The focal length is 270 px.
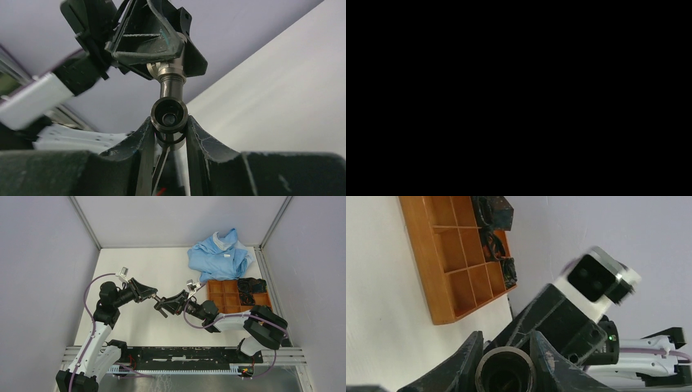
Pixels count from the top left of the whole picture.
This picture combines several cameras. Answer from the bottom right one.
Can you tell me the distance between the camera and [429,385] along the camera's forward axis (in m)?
0.074

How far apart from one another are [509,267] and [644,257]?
0.389 meters

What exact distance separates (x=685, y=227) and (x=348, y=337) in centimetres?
80.9

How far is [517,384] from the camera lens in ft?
0.381

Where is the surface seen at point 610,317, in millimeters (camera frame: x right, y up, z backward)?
(285, -74, -843)

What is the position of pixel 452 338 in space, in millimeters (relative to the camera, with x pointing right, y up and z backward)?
(-137, -90, -543)

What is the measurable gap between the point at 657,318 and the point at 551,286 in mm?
675

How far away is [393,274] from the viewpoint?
0.422 meters

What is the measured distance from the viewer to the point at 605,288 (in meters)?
0.260

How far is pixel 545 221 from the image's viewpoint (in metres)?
0.832

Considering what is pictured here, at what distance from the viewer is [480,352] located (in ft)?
0.381

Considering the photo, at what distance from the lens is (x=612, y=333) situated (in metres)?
0.334

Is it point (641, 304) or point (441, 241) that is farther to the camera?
point (641, 304)

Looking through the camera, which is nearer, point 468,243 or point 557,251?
point 468,243

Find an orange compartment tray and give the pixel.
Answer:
(444,257)

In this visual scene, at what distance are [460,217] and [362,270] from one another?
25.6 cm

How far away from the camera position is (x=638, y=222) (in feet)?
2.499

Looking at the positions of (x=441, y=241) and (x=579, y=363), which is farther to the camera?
(x=441, y=241)
